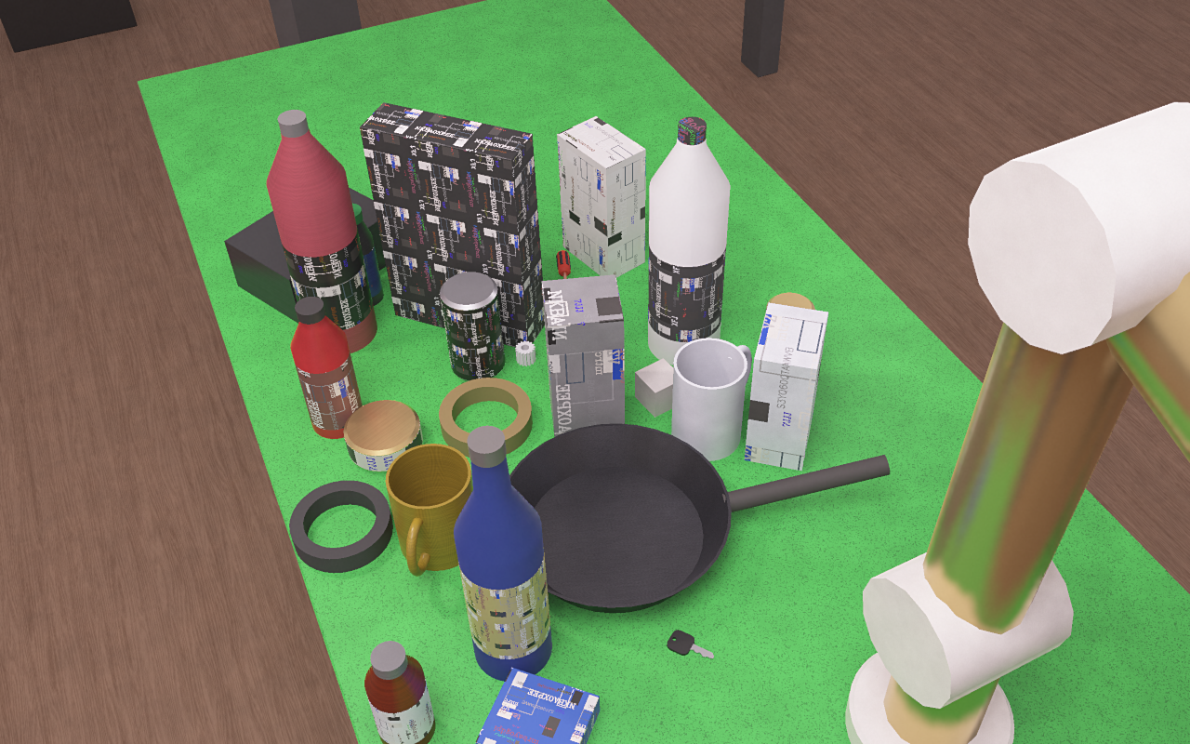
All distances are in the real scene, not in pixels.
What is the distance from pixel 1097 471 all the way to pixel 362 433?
164.9 cm

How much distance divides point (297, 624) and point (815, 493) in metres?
1.214

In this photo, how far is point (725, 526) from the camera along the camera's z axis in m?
1.198

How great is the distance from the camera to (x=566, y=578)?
1.203 metres

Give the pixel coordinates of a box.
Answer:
(456, 212)

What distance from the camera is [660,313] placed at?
138.2cm

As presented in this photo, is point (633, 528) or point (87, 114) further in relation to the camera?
point (87, 114)

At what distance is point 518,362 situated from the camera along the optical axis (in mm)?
1434

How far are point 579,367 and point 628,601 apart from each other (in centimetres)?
24.9

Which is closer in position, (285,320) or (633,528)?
(633,528)

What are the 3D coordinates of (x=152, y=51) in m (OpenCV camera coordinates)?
(-1.367, -0.988, 3.649)

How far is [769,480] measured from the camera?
1295 millimetres

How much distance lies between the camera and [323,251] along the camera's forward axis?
1.341 meters

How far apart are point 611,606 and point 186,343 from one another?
1.854m

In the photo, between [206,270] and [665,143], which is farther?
[665,143]

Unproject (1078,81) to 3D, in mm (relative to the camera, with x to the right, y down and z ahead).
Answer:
(1391, -835, 3400)

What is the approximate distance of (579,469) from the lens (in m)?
1.303

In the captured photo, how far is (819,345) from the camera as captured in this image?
121.6 centimetres
